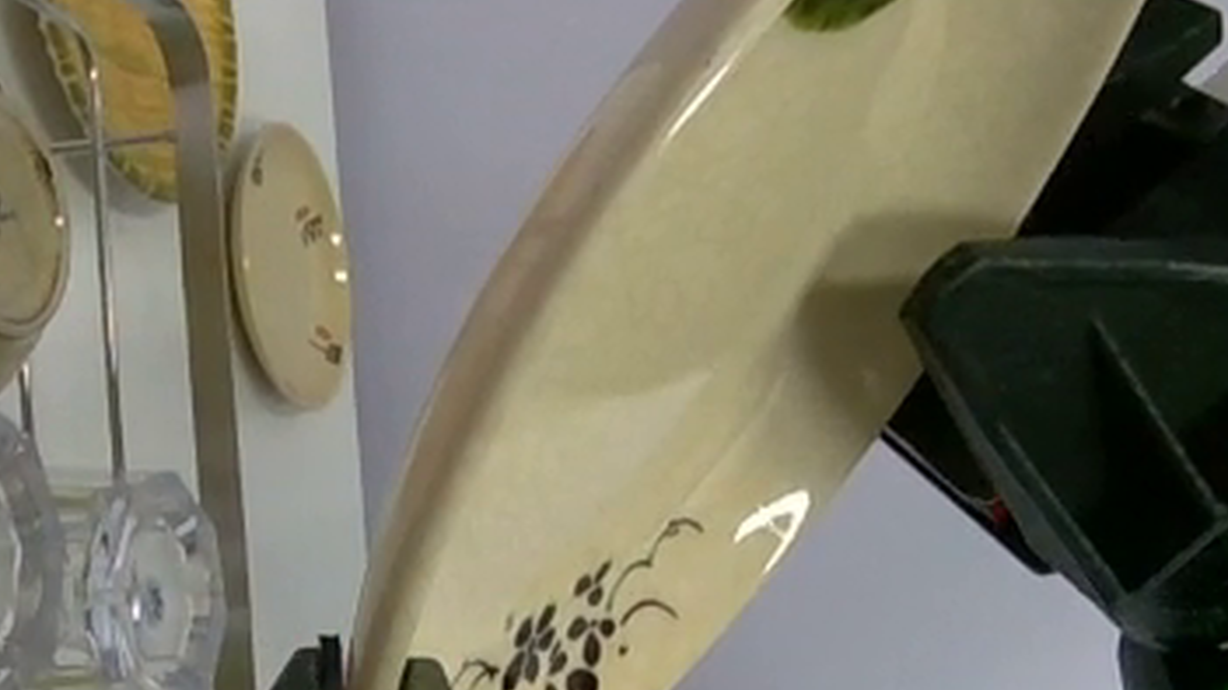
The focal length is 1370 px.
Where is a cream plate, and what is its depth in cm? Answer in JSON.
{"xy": [288, 246], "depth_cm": 75.0}
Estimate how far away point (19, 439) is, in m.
0.293
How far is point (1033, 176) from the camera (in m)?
0.201
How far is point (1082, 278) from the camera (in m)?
0.197
